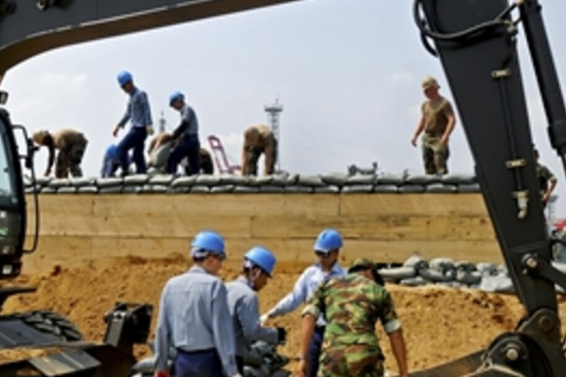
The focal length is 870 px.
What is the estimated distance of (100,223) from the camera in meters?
13.2

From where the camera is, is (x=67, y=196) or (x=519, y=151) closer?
(x=519, y=151)

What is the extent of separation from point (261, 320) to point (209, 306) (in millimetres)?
1144

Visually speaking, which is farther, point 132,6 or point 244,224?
point 244,224

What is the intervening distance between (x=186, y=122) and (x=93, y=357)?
6.20 meters

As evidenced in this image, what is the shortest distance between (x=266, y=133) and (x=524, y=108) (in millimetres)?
9131

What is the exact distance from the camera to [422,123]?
12397 mm

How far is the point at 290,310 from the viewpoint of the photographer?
7555 mm

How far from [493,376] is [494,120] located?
1.46 m

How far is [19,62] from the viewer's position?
6.61 m

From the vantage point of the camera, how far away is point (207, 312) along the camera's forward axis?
5.52 m

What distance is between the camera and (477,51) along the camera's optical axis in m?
5.17

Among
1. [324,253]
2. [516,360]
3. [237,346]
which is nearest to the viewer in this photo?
[516,360]

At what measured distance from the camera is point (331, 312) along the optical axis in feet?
18.5

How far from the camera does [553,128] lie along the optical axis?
5.00 meters

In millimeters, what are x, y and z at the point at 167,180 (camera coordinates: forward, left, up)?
(12893, 1704, 124)

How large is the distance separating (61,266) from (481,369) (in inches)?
373

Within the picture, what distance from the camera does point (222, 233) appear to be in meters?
12.4

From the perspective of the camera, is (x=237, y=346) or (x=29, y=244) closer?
(x=237, y=346)

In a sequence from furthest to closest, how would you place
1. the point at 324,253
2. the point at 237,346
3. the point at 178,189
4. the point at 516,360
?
the point at 178,189, the point at 324,253, the point at 237,346, the point at 516,360

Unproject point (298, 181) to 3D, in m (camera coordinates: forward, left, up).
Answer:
(12.05, -0.21, 0.10)

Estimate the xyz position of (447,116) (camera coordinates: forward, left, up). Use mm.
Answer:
(12146, -2279, 990)

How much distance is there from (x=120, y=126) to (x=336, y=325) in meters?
8.92
